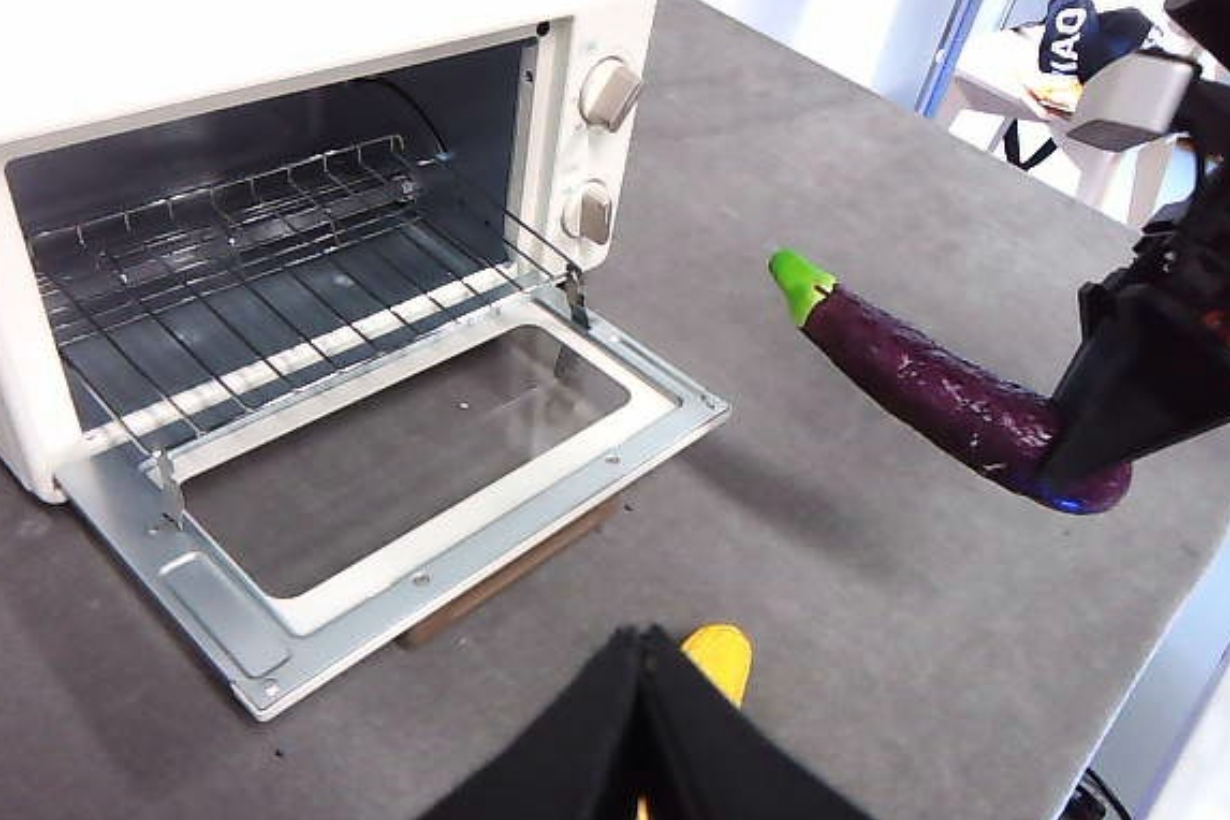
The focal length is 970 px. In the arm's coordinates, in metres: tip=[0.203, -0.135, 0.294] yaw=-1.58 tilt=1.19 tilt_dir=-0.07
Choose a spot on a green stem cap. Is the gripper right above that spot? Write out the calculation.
Green stem cap: pixel (799, 284)
Spot straight below the gripper: below the image
Gap right in the image ≈ 0.091 m
Gap up in the image ≈ 0.304 m
Image right, in the arm's axes = (cos(yaw), sin(yaw)) = (cos(-1.58), sin(-1.58)) = (-0.009, -1.000)
Image up, in the arm's axes = (-sin(yaw), cos(yaw)) = (1.000, -0.009)
Move = gap right × image right + gap up × image up = 0.091 × (-0.009, -1.000) + 0.304 × (1.000, -0.009) = (0.303, -0.094) m
Target = tip + move = (0.203, -0.135) + (0.303, -0.094) = (0.506, -0.229) m
Length of the move = √(0.303² + (-0.094)²) = 0.317 m
Lined up (within 0.02 m)? 0.317 ≥ 0.02, so no
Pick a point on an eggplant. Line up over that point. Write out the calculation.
Eggplant: pixel (934, 389)
Spot straight below the gripper: below the image
Gap right in the image ≈ 0.140 m
Gap up in the image ≈ 0.239 m
Image right, in the arm's axes = (cos(yaw), sin(yaw)) = (cos(-1.58), sin(-1.58)) = (-0.009, -1.000)
Image up, in the arm's axes = (-sin(yaw), cos(yaw)) = (1.000, -0.009)
Move = gap right × image right + gap up × image up = 0.140 × (-0.009, -1.000) + 0.239 × (1.000, -0.009) = (0.238, -0.142) m
Target = tip + move = (0.203, -0.135) + (0.238, -0.142) = (0.441, -0.277) m
Length of the move = √(0.238² + (-0.142)²) = 0.277 m
Lined up before the move (within 0.02 m)? 0.277 ≥ 0.02, so no
